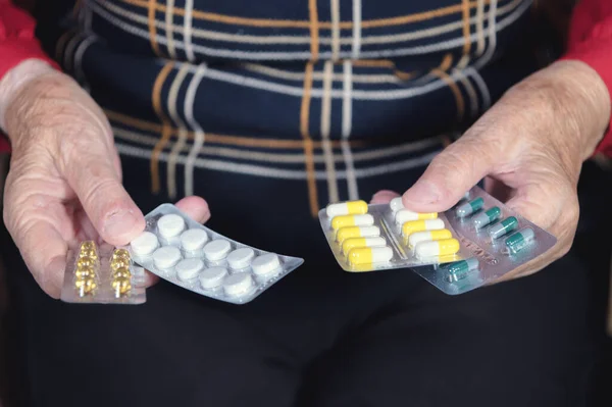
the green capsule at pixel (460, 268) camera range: 556 mm
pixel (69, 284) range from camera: 537 mm
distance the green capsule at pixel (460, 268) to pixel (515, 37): 155 mm
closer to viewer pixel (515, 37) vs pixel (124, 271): pixel (124, 271)
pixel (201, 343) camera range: 576 mm
